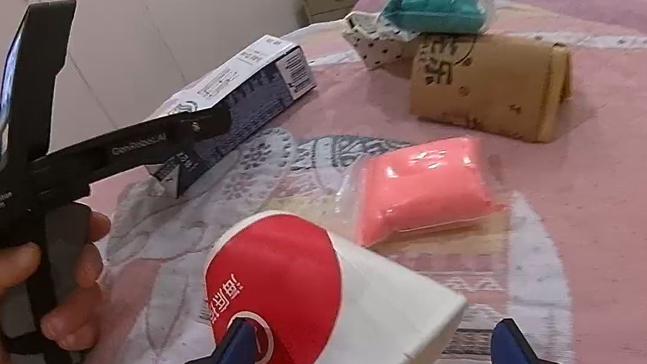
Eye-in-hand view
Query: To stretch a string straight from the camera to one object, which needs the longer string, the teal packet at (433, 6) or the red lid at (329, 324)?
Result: the teal packet
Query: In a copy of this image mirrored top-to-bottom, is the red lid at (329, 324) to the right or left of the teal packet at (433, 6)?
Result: left
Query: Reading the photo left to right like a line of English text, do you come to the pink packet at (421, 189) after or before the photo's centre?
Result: after
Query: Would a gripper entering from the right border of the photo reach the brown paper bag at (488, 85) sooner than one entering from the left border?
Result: yes
